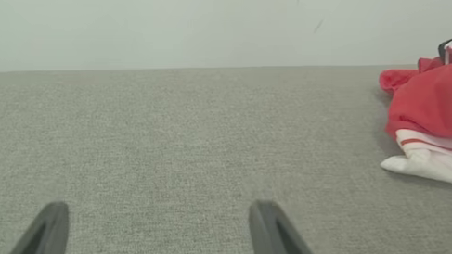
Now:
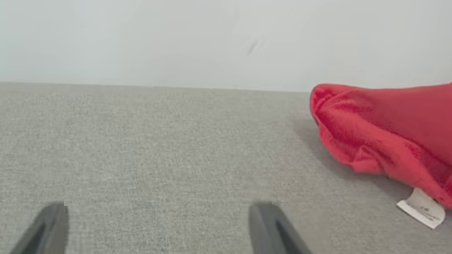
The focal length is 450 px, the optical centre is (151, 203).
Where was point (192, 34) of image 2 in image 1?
[260, 17]
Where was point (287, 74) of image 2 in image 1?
[351, 48]
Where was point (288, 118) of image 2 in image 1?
[362, 87]
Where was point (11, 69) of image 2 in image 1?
[90, 60]
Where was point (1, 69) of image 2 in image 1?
[80, 60]
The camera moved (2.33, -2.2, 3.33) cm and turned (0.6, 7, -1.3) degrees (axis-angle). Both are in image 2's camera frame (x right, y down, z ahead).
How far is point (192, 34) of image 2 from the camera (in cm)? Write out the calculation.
In image 1: (260, 17)
Lens distortion: small
Without the rotation = (260, 17) rotated by (-0.6, -7, 1.3) degrees = (207, 28)
Parallax in x = 207 - 192 = 15 px
Pixels from centre = 207 - 151 = 56 px
Depth = (focal length * move right - pixels from centre * move ahead) / parallax = (450 * 2.33 - 56 * 3.33) / 15 = (1048.5 - 186.48) / 15 = 862.02 / 15 = 57.5 cm
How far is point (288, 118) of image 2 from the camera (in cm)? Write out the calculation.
In image 1: (362, 87)
Lens distortion: small
Without the rotation = (362, 87) rotated by (-0.6, -7, 1.3) degrees = (300, 101)
Parallax in y = 101 - 118 = -17 px
Pixels from centre = 101 - 203 = -102 px
Depth = (focal length * move down - pixels from centre * move ahead) / parallax = (450 * (-2.2) - (-102) * 3.33) / (-17) = (-990 - (-339.66)) / (-17) = -650.34 / (-17) = 38.3 cm
